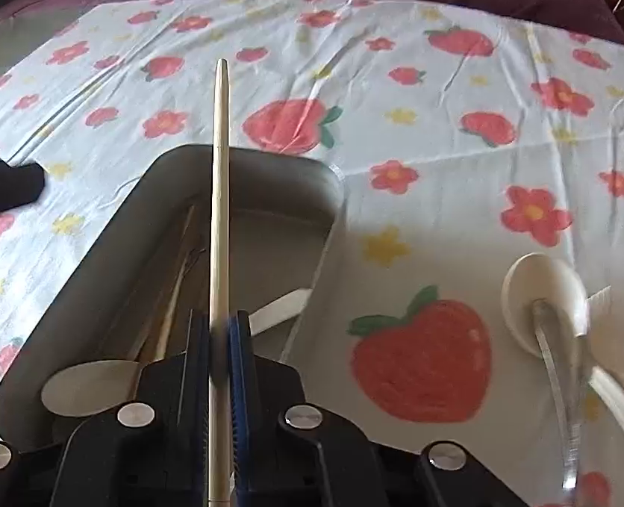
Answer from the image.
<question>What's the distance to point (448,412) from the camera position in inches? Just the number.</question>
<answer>8.7</answer>
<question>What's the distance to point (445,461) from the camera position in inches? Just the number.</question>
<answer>2.9</answer>
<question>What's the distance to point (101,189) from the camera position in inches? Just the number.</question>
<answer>13.3</answer>
